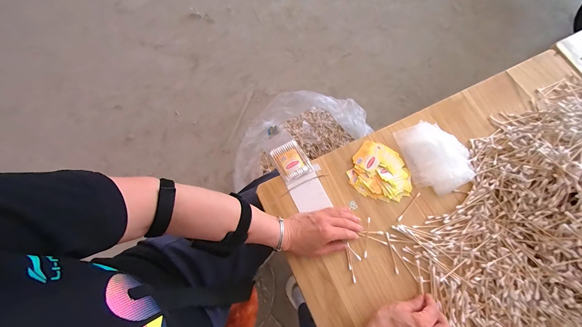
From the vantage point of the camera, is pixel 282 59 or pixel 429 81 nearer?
pixel 429 81

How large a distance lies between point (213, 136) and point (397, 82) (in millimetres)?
916

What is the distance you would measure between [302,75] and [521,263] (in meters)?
1.10

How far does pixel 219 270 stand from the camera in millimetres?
444

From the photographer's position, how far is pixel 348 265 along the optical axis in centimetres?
44.0

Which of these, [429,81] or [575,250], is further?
[429,81]

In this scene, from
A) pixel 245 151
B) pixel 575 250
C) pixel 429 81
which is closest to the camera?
pixel 575 250

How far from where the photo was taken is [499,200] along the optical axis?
46.0cm

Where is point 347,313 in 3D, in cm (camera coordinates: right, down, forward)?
(9.6, 25.4, 41.5)

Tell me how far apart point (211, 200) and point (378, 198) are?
313 mm

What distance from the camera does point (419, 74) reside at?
120.3 centimetres

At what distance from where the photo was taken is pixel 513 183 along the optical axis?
1.488 feet

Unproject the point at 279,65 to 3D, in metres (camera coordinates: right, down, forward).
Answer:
(-0.067, -0.550, 1.384)

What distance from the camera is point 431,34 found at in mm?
1280

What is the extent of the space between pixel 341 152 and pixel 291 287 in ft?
1.94

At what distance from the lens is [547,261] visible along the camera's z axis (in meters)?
0.41

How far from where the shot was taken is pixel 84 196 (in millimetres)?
231

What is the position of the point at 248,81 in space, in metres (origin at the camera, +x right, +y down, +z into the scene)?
(-0.223, -0.431, 1.296)

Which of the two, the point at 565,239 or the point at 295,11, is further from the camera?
the point at 295,11

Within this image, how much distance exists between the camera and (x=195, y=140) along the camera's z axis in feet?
3.84

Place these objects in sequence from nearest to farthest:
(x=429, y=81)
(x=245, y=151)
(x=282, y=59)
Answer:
(x=245, y=151) → (x=429, y=81) → (x=282, y=59)

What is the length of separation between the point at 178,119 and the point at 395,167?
1102mm

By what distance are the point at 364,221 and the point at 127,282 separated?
37.4 cm
